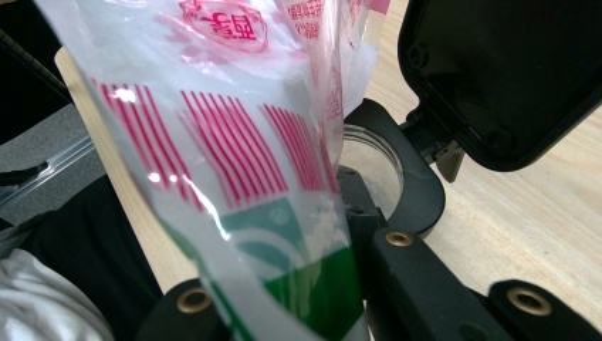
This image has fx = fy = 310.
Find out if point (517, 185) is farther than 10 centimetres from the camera Yes.
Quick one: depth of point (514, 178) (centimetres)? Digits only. 19.7
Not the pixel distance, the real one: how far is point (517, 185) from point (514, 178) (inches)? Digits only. 0.2
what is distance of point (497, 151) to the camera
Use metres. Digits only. 0.106
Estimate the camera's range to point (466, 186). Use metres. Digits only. 0.201
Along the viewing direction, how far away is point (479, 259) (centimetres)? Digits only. 18.0
